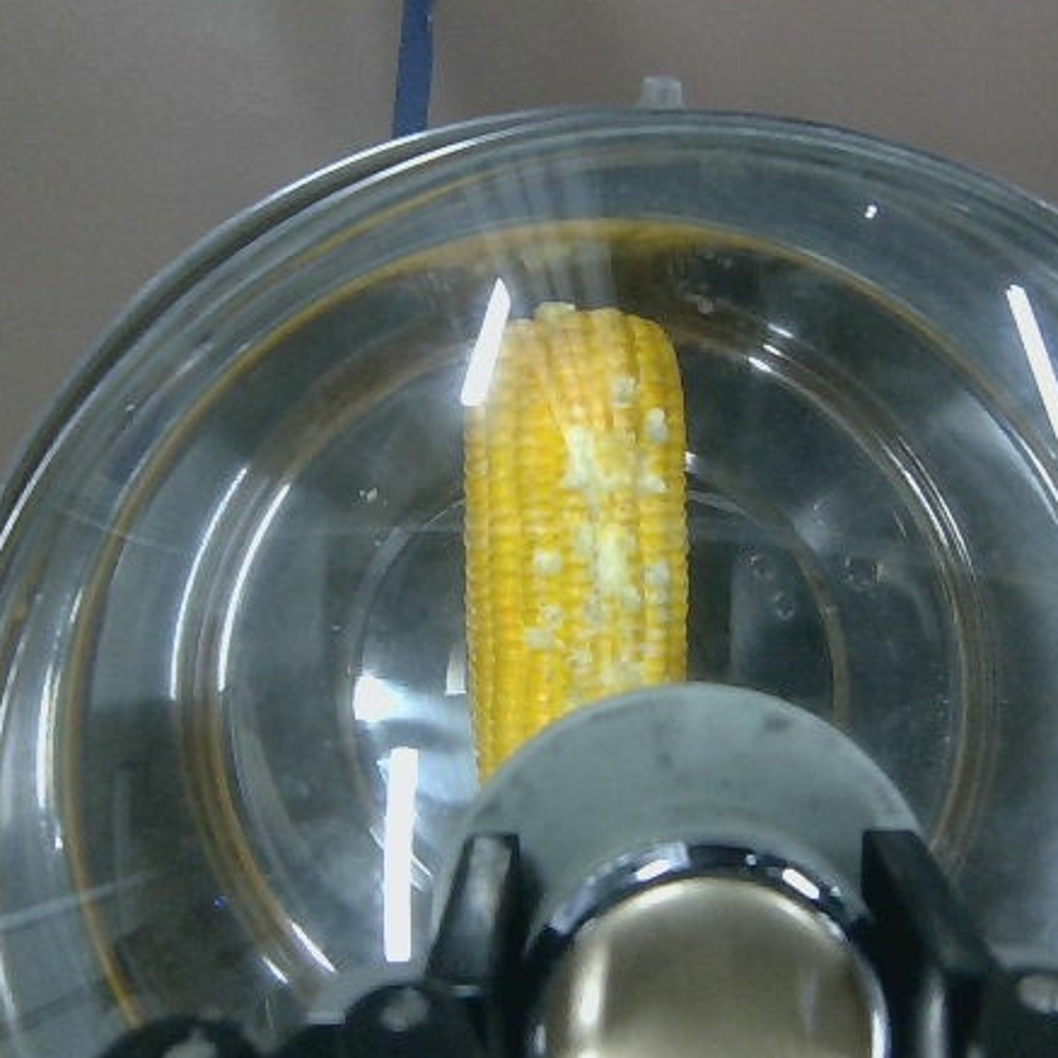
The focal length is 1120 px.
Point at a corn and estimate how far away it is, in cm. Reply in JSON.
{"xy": [578, 438], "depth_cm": 24.0}
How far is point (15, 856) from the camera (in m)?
0.200
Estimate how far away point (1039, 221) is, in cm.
18.6
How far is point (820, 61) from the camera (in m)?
0.354
